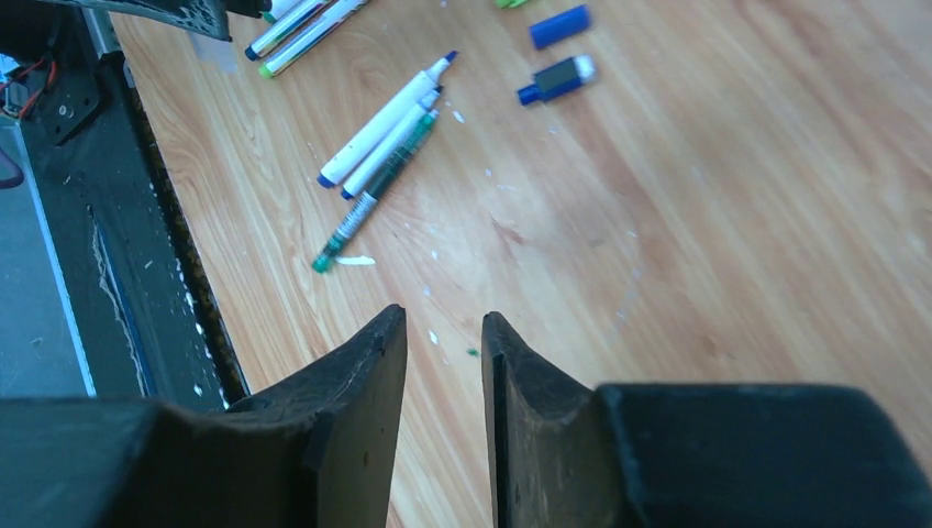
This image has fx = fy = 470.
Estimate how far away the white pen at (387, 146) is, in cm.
27.6
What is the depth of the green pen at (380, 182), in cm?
28.1
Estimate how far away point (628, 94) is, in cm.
23.6
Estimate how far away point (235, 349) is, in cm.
31.9
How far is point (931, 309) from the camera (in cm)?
18.9
